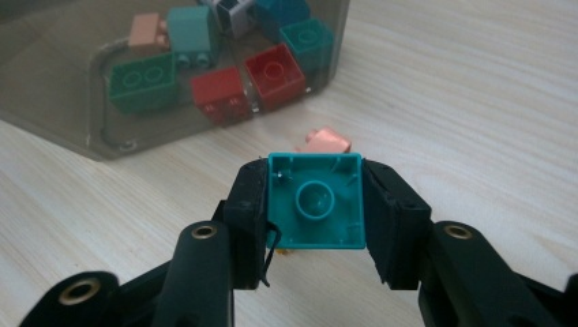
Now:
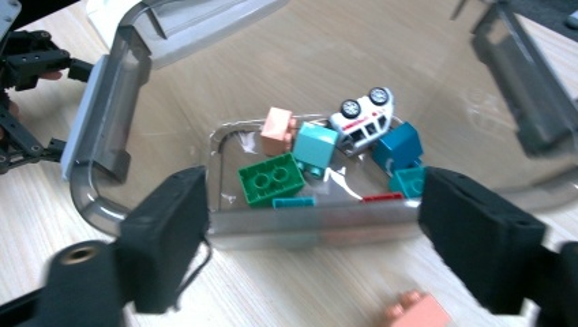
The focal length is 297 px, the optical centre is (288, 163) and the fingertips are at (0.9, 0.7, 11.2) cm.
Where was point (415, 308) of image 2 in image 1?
[311, 142]
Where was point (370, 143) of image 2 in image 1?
[246, 10]
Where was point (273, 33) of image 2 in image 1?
out of view
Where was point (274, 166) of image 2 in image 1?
[148, 68]
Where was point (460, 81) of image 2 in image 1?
out of view
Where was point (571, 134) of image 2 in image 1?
out of view
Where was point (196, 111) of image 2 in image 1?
[70, 43]
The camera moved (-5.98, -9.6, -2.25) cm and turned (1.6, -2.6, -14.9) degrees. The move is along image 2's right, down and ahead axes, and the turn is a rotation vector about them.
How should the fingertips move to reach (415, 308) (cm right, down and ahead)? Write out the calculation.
In image 1: (311, 142)
Lens distortion: small
Without the rotation = (311, 142) rotated by (-1.6, 2.6, 14.9) degrees = (328, 159)
Parallax in y = 159 − 308 = -149 px
Pixels from centre = 159 − 163 = -4 px
Depth = (focal length × move down − pixels from centre × move ahead) ÷ parallax = (297 × (-9.6) − (-4) × (-2.25)) ÷ (-149) = (-2851.2 − 9) ÷ (-149) = -2860.2 ÷ (-149) = 19.2 cm
Right of the camera ≈ 8.3 cm
Down from the camera ≈ 9.5 cm
From the fingertips = (right, down, depth) − fingertips = (8.3, 9.5, 19.2) − (0.9, 0.7, 11.2) = (7.4, 8.8, 8.0) cm
Between the fingers? no
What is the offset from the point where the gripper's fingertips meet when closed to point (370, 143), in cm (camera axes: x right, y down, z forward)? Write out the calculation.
In image 1: (246, 10)
Lens distortion: small
Without the rotation = (246, 10) rotated by (-1.6, 2.6, 14.9) degrees = (299, 17)
Parallax in y = 17 − 143 = -126 px
Pixels from centre = 17 − 163 = -146 px
Depth = (focal length × move down − pixels from centre × move ahead) ÷ parallax = (297 × (-9.6) − (-146) × (-2.25)) ÷ (-126) = (-2851.2 − 328.5) ÷ (-126) = -3179.7 ÷ (-126) = 25.2 cm
Right of the camera = (x − centre x) × depth ÷ focal length = (370 − 288) × 25.2 ÷ 297 = 7.0 cm
Down from the camera = (y − centre y) × depth ÷ focal length = (143 − 163) × 25.2 ÷ 297 = -1.7 cm
From the fingertips = (right, down, depth) − fingertips = (7.0, -1.7, 25.2) − (0.9, 0.7, 11.2) = (6.1, -2.4, 14.0) cm
Between the fingers? no
